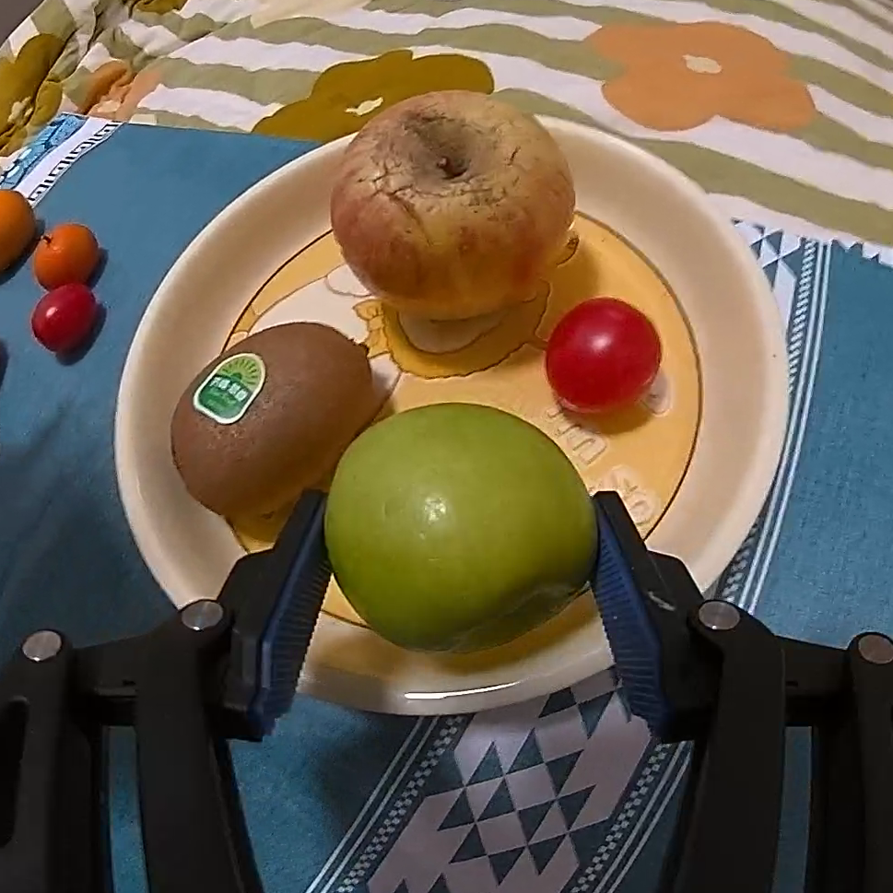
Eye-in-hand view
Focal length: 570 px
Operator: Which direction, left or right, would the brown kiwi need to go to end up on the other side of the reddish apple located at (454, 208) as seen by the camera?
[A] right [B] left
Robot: [A]
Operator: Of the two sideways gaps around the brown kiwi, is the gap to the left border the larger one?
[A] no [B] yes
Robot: [A]
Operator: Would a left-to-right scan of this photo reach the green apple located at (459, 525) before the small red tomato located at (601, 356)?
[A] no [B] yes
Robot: [B]
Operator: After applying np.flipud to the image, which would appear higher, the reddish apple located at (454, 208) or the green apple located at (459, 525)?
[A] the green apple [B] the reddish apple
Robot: [A]
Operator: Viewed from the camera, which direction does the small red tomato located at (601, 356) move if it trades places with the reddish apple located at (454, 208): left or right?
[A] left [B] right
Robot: [A]
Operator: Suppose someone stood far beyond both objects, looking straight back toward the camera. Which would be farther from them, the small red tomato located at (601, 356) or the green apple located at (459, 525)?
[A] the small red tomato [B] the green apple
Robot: [B]
